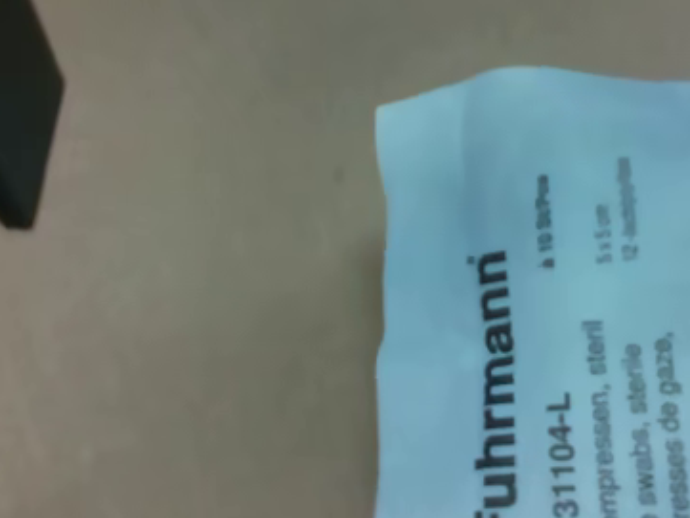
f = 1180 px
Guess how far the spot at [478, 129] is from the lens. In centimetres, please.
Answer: roughly 17.0 cm
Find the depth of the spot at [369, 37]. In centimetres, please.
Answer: roughly 19.8 cm
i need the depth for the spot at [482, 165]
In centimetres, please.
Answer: roughly 16.8 cm
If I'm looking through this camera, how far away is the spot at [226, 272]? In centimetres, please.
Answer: roughly 18.2 cm
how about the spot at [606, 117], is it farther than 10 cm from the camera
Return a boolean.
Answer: true
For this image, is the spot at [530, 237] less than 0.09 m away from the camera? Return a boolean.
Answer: false
